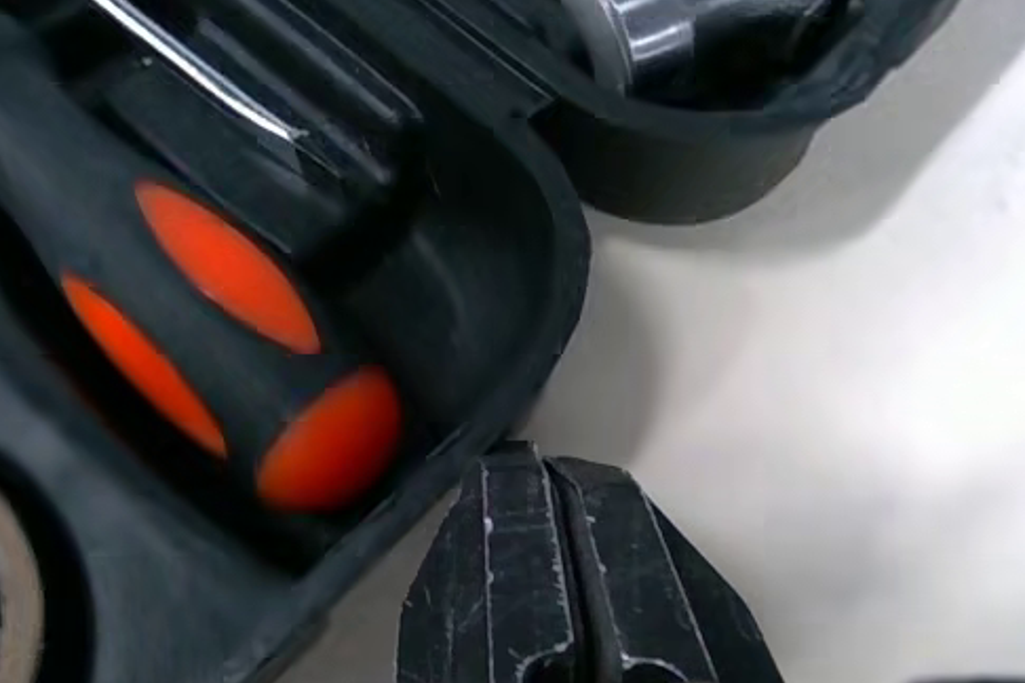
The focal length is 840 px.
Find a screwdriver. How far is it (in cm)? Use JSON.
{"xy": [205, 323], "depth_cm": 10.4}
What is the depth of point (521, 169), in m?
0.11
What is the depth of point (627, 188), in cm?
12.6
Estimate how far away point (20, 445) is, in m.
0.11
